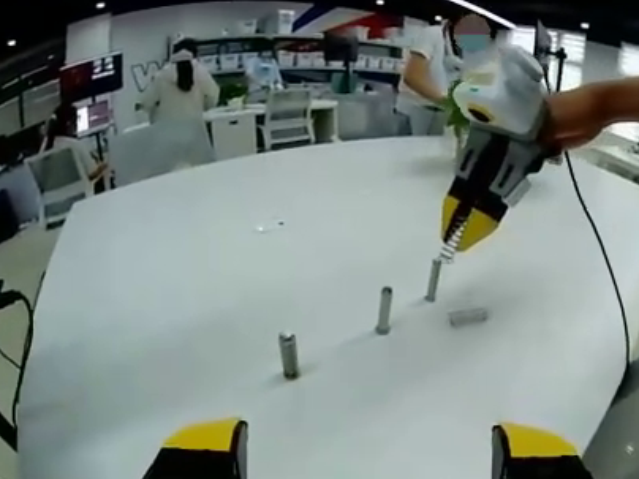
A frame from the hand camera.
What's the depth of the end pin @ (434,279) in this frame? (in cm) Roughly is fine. The camera is 40 centimeters from the end pin @ (434,279).
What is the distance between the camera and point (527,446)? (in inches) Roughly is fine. 3 inches or so.
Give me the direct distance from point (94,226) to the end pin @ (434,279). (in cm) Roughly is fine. Straight line: 77 centimeters.
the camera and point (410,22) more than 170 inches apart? yep
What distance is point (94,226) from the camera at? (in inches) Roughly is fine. Point (94,226) sits about 27 inches away.
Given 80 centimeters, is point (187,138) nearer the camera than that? nope
